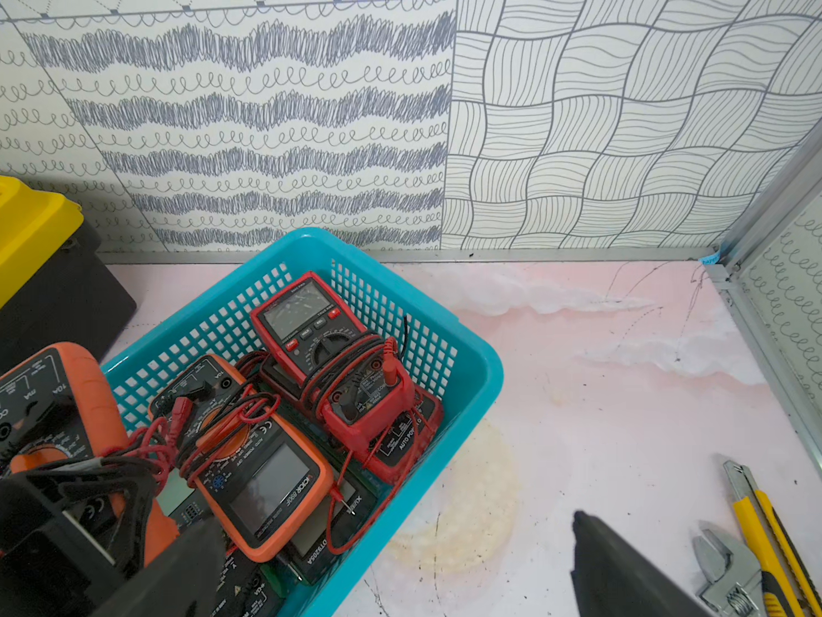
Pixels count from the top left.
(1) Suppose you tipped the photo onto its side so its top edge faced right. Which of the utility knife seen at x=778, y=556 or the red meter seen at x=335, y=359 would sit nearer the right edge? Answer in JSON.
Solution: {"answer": "the red meter"}
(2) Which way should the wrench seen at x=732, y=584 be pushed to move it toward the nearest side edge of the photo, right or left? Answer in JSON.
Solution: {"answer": "right"}
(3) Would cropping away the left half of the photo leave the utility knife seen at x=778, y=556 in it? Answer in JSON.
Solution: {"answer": "yes"}
